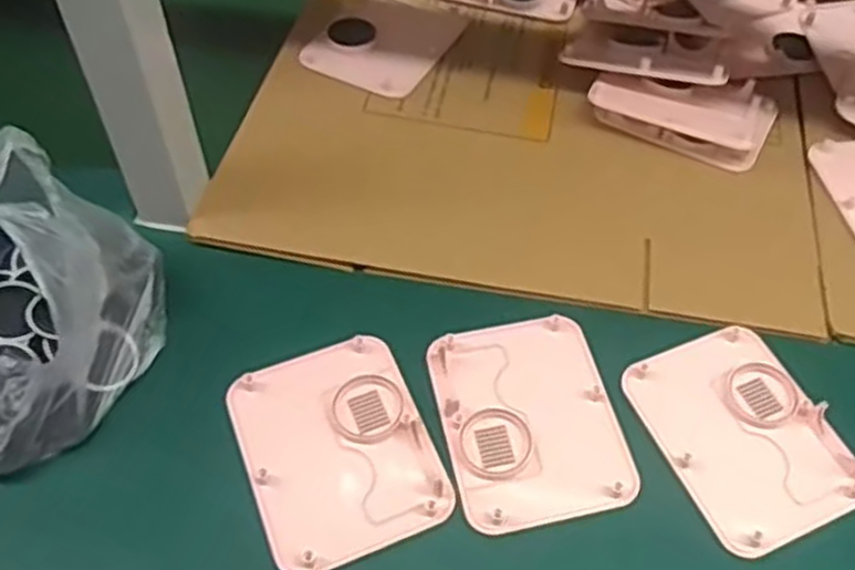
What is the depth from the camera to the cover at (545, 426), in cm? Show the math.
Opposite edges: (506, 324), (555, 523)
Physical span parallel to the image plane ≈ 11.7 cm
Span in pixels = √((555 − 506)² + (523 − 324)²) = 205 px
Focal length ≈ 850 px
Distance = focal length × physical span / span in pixels = 850 × 11.7 / 205 = 48.5 cm
